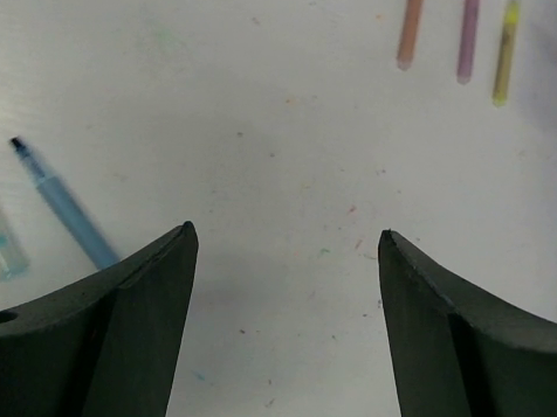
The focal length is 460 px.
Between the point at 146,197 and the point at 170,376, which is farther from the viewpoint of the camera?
the point at 146,197

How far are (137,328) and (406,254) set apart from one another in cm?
6.7

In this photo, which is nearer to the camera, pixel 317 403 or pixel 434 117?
pixel 317 403

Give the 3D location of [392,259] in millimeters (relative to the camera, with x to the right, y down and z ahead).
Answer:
(33, 15, 130)

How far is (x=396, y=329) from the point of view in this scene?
123mm

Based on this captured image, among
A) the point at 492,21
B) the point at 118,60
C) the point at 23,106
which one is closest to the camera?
the point at 23,106

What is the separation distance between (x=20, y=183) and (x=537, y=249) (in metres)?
0.459

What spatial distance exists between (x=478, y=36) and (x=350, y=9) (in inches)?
5.85

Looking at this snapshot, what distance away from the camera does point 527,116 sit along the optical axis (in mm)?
441

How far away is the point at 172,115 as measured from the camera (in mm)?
271

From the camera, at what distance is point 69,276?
0.819 ft

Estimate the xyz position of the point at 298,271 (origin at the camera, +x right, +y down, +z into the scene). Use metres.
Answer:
(0.015, 0.043, 0.319)

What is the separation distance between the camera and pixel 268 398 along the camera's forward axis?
0.312m

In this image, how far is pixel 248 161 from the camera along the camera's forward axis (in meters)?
0.296

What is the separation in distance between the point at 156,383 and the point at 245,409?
0.208 meters

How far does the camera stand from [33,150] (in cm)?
23.8

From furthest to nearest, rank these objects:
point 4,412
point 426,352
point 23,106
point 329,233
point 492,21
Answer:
point 492,21
point 329,233
point 23,106
point 426,352
point 4,412

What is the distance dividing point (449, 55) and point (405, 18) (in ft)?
0.194

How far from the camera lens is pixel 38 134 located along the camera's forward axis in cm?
23.9

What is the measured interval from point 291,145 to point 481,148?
0.665 feet

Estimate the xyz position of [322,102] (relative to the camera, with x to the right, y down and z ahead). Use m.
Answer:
(0.032, -0.076, 0.322)

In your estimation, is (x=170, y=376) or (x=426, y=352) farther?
(x=170, y=376)

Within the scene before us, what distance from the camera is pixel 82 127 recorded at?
0.248 metres
